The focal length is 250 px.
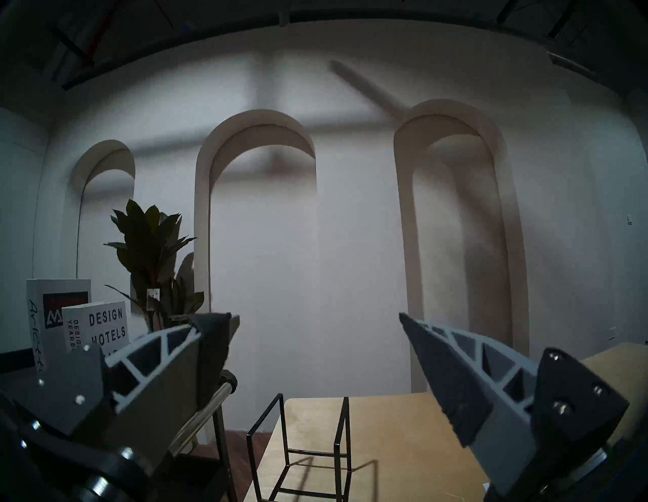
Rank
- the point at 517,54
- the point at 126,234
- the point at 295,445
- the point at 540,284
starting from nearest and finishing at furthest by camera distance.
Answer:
1. the point at 295,445
2. the point at 126,234
3. the point at 540,284
4. the point at 517,54

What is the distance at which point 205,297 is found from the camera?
63.44 inches

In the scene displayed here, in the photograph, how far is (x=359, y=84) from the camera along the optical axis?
1.550m

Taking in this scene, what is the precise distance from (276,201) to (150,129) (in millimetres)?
1088

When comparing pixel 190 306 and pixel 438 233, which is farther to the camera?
pixel 438 233

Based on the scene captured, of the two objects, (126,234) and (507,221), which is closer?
(126,234)

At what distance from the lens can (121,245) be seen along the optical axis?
1313 millimetres

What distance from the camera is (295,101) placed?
1565 millimetres

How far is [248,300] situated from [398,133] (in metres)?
1.578

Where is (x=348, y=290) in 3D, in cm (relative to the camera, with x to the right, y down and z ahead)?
(16.6, 22.8, 143.5)

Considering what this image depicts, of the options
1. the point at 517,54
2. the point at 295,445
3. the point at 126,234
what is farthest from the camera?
the point at 517,54

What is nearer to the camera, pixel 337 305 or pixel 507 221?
pixel 337 305

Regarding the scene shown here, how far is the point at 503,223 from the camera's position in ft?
5.190

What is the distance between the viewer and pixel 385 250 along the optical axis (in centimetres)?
144.1

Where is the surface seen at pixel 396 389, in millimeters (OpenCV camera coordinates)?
(443, 800, 1365)

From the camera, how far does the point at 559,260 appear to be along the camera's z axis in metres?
1.356

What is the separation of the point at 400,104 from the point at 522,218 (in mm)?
1074

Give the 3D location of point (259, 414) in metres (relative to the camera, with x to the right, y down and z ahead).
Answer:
(-0.419, 1.112, 1.577)

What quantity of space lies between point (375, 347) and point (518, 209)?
1.250 m

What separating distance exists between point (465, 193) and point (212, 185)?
1.803m

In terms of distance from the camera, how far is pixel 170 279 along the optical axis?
147.5 cm

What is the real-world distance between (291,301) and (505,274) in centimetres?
146.4

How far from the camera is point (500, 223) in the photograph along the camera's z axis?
1.587 m
